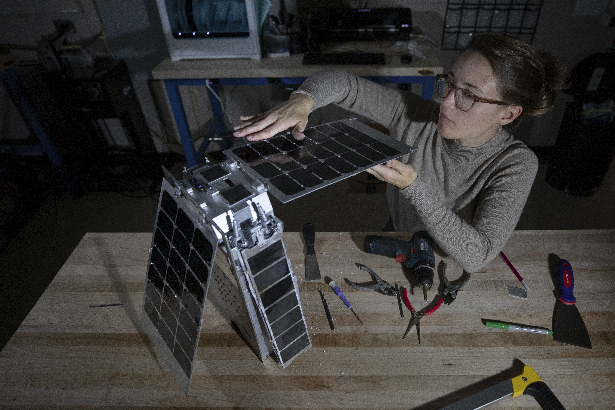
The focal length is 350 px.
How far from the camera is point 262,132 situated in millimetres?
977

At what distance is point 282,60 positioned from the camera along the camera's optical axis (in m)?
2.22

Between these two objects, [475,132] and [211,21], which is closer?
[475,132]

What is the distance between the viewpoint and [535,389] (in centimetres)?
79

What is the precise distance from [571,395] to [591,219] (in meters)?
2.18

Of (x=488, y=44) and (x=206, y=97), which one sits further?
(x=206, y=97)

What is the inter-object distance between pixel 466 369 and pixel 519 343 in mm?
166

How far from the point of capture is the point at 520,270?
1052mm

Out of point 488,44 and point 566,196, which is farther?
point 566,196

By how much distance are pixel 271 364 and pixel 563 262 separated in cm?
89

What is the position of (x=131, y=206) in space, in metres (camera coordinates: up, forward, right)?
(-0.01, 2.72, -1.36)

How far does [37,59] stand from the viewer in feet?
8.33

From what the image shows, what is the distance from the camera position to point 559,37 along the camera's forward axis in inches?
96.8

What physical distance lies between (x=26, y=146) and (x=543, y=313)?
3174 mm

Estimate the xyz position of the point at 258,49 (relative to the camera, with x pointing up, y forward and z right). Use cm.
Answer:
(96, 217, -30)

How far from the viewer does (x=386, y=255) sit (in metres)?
1.09

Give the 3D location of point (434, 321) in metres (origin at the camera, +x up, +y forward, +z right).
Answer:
(-0.31, 0.93, 0.33)

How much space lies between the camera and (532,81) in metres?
0.97

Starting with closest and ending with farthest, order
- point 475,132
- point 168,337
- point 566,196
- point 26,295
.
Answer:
point 168,337, point 475,132, point 26,295, point 566,196

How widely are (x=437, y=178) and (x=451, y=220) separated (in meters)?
0.38

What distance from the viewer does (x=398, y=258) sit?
41.9 inches

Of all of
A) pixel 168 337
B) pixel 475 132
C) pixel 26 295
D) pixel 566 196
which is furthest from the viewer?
pixel 566 196

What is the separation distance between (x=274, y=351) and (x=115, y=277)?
1.91ft
